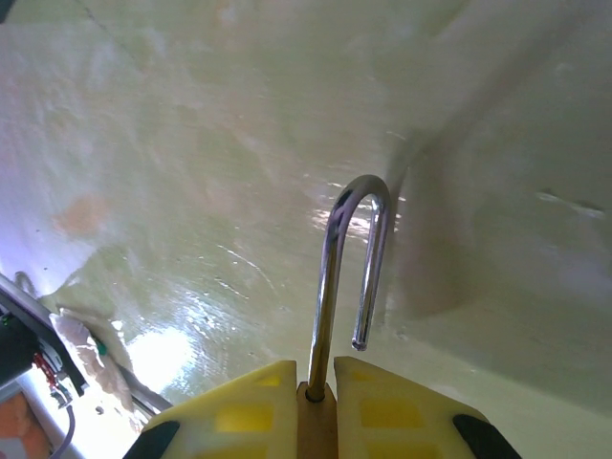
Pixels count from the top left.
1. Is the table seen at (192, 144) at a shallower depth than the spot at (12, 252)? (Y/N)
Y
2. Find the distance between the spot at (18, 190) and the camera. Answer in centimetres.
24.8
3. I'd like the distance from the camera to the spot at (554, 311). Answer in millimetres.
78
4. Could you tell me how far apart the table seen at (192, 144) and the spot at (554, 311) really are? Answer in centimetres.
11.1
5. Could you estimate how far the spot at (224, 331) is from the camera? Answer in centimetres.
16.2
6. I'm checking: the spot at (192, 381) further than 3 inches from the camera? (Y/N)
Y
